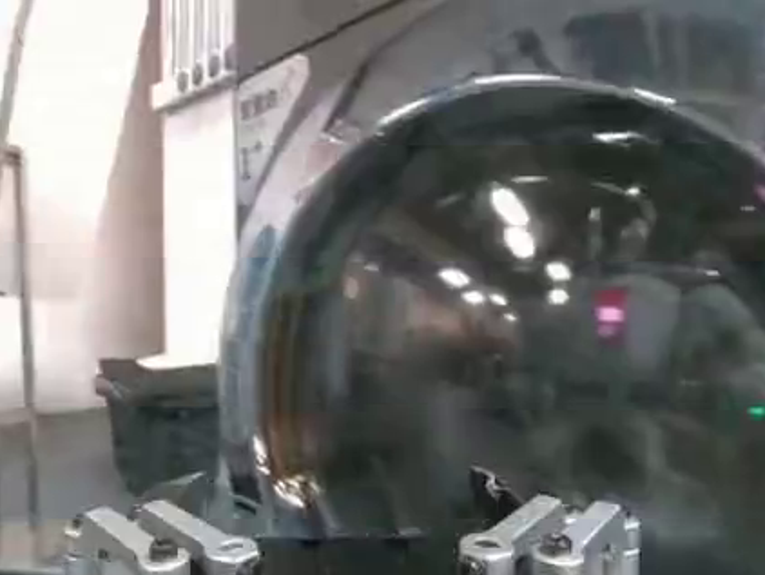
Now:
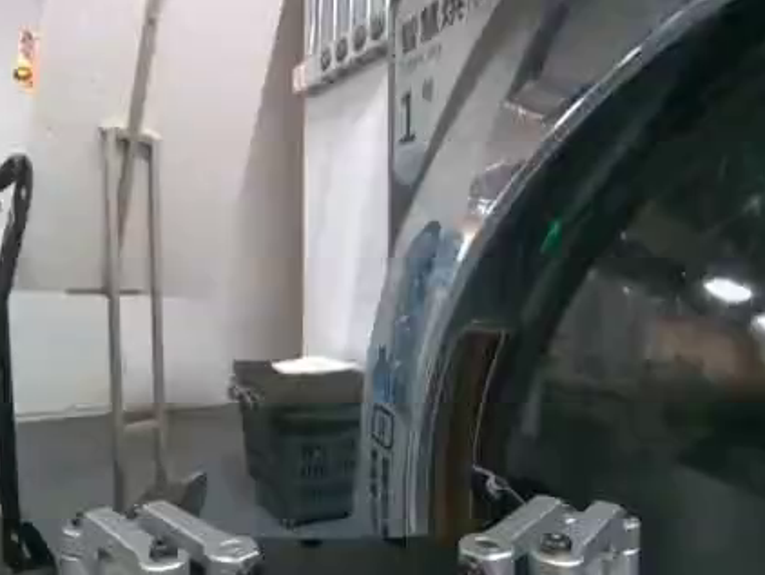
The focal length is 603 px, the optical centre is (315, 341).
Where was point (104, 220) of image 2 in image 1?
out of view
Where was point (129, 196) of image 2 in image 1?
out of view
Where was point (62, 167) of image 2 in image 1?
out of view
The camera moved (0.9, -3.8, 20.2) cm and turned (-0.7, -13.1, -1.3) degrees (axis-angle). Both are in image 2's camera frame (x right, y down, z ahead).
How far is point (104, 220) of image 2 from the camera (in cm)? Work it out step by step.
In image 1: out of view, so can't triangulate
Depth: about 134.3 cm
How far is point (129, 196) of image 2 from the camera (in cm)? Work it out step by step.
In image 1: out of view, so can't triangulate
Depth: about 137.8 cm
